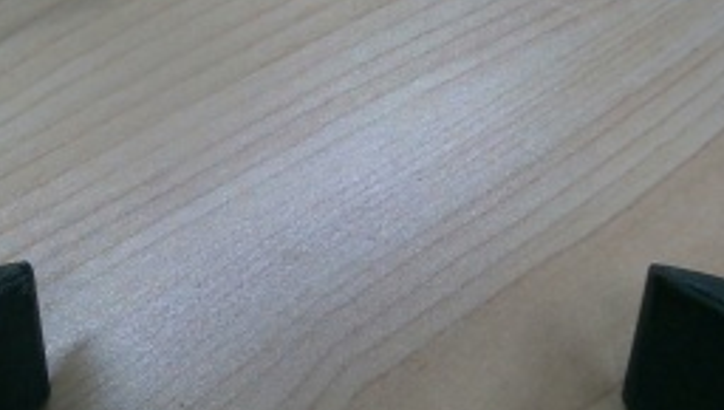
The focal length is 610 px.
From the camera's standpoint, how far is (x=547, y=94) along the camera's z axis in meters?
0.134

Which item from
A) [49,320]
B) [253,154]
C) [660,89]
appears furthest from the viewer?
[660,89]

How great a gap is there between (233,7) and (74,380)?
0.285ft

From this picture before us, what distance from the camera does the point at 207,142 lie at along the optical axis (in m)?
0.117

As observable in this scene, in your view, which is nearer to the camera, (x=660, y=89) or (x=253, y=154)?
(x=253, y=154)

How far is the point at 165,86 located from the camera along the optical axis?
12.3 cm

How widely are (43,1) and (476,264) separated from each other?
10.8 centimetres

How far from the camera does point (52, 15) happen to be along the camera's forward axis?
129mm

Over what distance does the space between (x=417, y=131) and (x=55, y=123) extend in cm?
7.2

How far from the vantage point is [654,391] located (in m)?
0.086

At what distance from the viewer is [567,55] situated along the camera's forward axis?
14.1 centimetres

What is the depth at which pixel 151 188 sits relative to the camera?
0.110 meters

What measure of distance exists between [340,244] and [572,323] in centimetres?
4.1

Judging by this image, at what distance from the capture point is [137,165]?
0.112 meters

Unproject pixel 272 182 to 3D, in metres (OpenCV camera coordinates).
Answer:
(-0.017, -0.004, 0.114)

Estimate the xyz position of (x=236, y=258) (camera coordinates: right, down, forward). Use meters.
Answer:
(-0.022, 0.009, 0.105)

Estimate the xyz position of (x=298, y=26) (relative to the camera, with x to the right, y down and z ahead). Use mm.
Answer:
(-14, -39, 136)

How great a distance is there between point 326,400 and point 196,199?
0.043 m

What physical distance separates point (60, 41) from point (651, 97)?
124mm

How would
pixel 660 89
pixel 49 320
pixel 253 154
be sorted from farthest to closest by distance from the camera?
1. pixel 660 89
2. pixel 253 154
3. pixel 49 320

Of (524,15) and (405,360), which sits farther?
(524,15)

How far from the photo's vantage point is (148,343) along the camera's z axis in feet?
0.312
